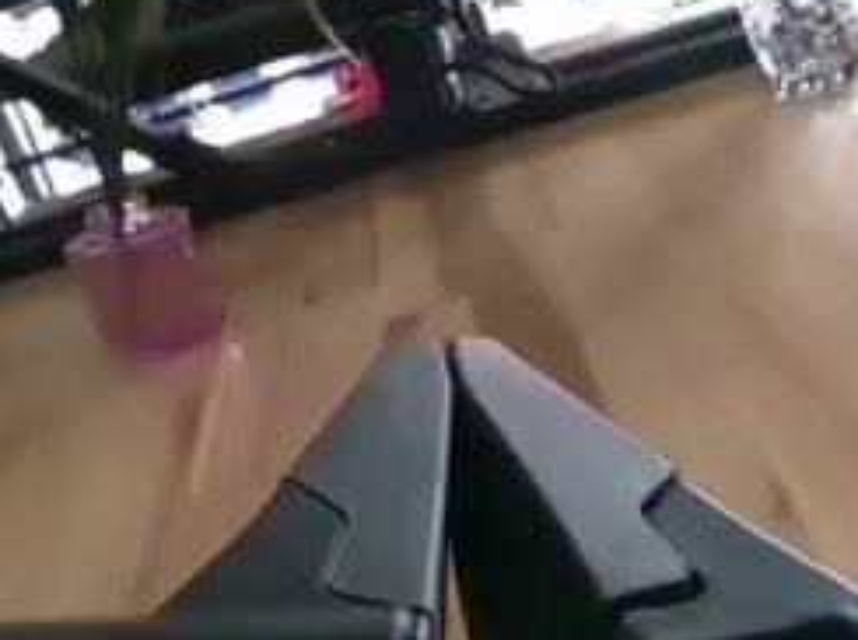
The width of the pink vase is 63 millimeters.
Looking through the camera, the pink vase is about 591 millimeters away.
